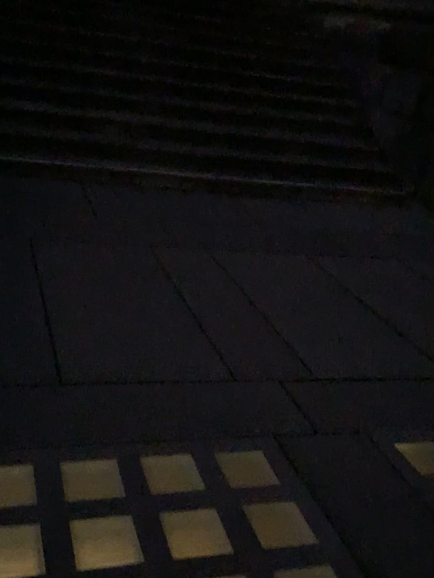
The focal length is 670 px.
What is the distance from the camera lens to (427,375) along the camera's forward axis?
10.6 ft

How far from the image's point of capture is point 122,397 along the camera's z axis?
8.43 feet

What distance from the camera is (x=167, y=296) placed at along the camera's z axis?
3.53 meters

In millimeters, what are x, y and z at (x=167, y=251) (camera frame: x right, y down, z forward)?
(-309, -231, 4166)

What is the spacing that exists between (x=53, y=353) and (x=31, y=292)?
59 cm

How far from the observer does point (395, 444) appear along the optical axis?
8.53 feet

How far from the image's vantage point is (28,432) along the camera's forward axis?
2268 mm

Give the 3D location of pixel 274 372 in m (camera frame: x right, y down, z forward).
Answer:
(0.26, 0.37, 2.99)

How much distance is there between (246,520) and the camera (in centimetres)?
206

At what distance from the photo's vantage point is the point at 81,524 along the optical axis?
1930 millimetres

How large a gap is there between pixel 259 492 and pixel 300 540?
228 millimetres

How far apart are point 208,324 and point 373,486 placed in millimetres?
1249

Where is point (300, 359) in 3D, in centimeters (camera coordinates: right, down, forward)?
(39, 33, 314)

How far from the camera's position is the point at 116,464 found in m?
2.21

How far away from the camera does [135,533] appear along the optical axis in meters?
1.93
